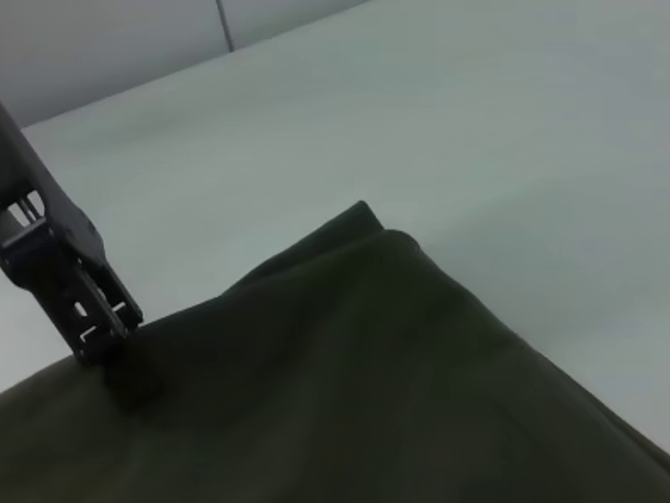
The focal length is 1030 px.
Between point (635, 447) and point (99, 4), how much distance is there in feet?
1.73

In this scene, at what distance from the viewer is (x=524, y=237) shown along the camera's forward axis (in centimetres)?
48.1

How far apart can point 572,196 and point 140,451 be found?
0.24 m

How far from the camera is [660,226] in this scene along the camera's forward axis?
0.46 meters

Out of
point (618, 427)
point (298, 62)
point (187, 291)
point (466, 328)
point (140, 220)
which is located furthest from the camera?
point (298, 62)

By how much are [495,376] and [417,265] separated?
0.08m

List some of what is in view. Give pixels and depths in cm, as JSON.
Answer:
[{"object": "shirt", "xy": [361, 476], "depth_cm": 37.1}]

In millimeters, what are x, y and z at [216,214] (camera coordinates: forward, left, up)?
(565, 65, 20)

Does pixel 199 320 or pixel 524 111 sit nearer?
pixel 199 320

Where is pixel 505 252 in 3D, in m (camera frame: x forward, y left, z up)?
(0.473, -0.078, 0.000)

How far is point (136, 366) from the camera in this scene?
17.47 inches

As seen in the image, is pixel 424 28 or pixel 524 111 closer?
pixel 524 111

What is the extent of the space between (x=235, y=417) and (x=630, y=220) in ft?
0.67

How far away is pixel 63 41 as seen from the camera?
2.425ft

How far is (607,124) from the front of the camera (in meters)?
0.56

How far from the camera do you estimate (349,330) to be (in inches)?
17.17

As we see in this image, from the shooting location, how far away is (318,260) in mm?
484

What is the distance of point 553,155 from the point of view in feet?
1.77
